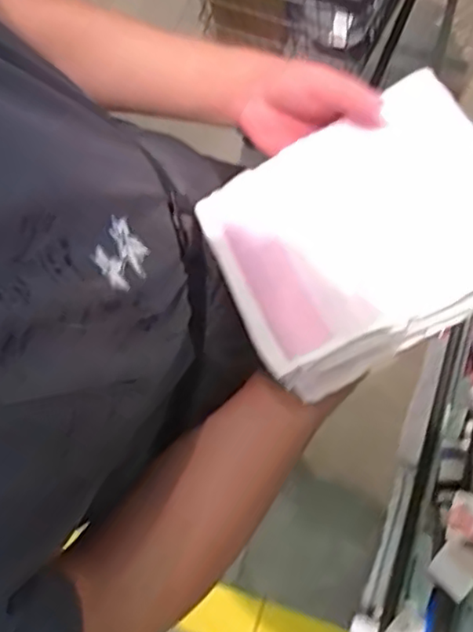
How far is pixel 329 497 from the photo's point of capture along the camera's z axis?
54.62 inches

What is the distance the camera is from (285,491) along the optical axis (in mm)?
1399

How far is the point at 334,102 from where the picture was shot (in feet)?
1.381

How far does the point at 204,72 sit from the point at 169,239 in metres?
0.149

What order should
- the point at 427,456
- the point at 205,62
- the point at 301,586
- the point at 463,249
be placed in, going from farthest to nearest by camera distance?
the point at 301,586
the point at 427,456
the point at 205,62
the point at 463,249

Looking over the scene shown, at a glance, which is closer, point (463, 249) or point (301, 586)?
point (463, 249)

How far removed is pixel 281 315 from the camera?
405mm

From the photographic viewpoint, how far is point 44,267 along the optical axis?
29.8 cm

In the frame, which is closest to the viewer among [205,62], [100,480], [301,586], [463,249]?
[100,480]

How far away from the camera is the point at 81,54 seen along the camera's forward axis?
466mm

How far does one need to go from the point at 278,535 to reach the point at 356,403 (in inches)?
12.71

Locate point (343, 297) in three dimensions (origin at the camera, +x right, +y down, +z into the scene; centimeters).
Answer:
(7.0, -1.2, 40.6)

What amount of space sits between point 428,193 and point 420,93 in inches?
2.92

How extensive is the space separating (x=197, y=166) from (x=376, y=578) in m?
0.883

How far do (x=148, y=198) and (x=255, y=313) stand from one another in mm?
102

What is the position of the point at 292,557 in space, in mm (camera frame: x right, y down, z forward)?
(120, 487, 1346)

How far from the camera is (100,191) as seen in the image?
0.362 meters

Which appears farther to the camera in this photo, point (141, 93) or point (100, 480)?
point (141, 93)

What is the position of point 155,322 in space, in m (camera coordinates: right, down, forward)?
(-0.046, 0.002, 0.371)

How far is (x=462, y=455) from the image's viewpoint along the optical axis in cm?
84.3

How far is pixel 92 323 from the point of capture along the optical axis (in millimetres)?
321

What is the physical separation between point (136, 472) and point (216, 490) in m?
0.052

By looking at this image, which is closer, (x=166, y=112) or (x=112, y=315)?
(x=112, y=315)
